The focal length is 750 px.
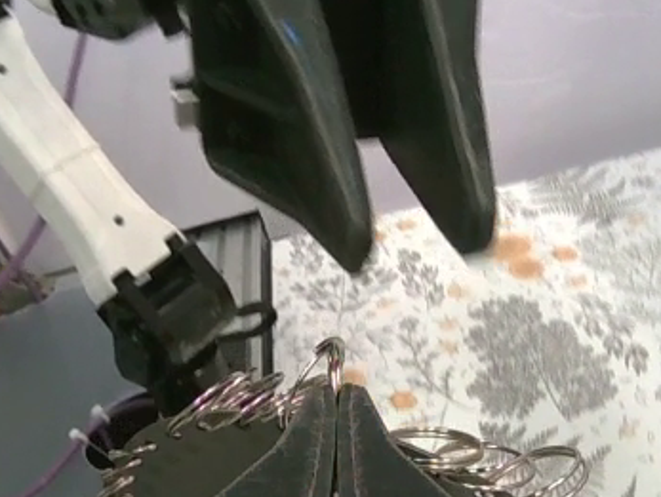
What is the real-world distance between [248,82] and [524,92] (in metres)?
0.678

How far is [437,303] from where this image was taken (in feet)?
2.133

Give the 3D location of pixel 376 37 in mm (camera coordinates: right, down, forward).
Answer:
(12, -57, 207)

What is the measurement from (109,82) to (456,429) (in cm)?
49.7

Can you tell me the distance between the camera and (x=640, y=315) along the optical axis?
577mm

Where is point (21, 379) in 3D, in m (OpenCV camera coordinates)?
(-0.291, 0.124, 0.702)

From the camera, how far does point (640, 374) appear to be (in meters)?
0.523

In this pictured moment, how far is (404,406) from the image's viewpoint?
1.805ft

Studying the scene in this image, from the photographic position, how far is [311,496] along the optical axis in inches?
3.46

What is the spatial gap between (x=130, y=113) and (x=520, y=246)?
0.419 meters

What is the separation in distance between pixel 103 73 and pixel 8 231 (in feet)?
0.671

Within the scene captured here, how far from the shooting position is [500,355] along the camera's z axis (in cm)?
57.5

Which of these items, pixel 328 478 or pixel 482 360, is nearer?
pixel 328 478

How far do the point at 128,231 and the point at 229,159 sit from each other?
32.2cm

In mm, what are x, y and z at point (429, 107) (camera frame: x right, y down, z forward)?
(22, -32, 172)

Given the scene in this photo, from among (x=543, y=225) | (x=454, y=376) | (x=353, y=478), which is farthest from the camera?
(x=543, y=225)

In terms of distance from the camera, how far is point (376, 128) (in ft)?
0.716

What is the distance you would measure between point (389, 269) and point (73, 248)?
0.310 meters

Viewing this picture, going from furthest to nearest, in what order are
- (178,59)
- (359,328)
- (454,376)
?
(178,59) → (359,328) → (454,376)

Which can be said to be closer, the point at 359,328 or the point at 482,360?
the point at 482,360

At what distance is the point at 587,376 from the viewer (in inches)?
21.00

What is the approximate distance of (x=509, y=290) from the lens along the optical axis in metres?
0.642

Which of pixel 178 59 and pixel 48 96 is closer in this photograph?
pixel 48 96
